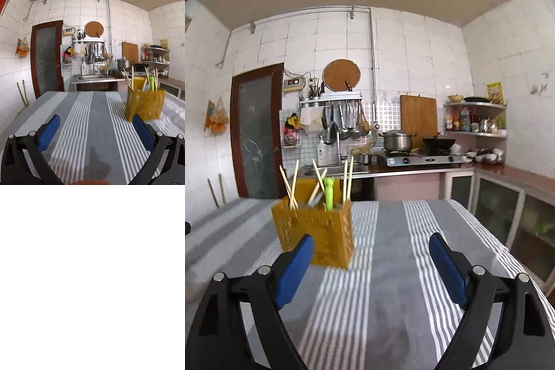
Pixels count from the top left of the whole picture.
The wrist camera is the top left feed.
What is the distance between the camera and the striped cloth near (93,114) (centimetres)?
37.0 centimetres
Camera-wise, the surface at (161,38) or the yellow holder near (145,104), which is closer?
The yellow holder near (145,104)
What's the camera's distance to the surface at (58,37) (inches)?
49.8 inches
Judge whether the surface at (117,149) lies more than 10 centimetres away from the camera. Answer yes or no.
Yes
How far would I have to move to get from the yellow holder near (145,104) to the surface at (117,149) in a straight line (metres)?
0.182 metres
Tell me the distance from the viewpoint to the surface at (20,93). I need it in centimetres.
120.3 centimetres
